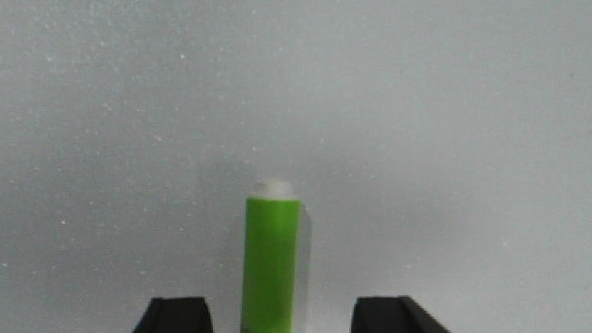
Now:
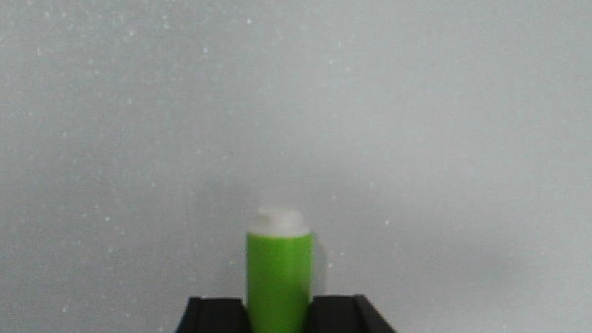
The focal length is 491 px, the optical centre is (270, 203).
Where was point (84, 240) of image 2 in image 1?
[96, 219]
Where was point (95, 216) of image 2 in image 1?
[106, 196]
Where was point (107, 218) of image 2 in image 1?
[117, 198]
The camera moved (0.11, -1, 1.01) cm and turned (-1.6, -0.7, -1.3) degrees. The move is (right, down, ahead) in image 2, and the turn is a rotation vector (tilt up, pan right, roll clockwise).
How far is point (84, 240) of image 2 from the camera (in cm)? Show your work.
Same point in image 1: (96, 219)
Lens distortion: small
With the camera's turn undone = (96, 219) rotated by (1.6, 0.7, 1.3) degrees = (103, 201)
Shift in y = 201 − 240 = -39 px
Pixels from centre = 201 − 203 = -2 px
Depth = (focal length × move down − pixels from centre × move ahead) ÷ shift = (491 × (-1) − (-2) × 1.01) ÷ (-39) = (-491 − (-2.02)) ÷ (-39) = -488.98 ÷ (-39) = 12.5 cm
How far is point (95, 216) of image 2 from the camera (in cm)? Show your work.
Same point in image 1: (106, 196)
Lens distortion: small
With the camera's turn undone = (106, 196) rotated by (1.6, 0.7, 1.3) degrees = (113, 179)
Shift in y = 179 − 216 = -37 px
Pixels from centre = 179 − 203 = -24 px
Depth = (focal length × move down − pixels from centre × move ahead) ÷ shift = (491 × (-1) − (-24) × 1.01) ÷ (-37) = (-491 − (-24.24)) ÷ (-37) = -466.76 ÷ (-37) = 12.6 cm
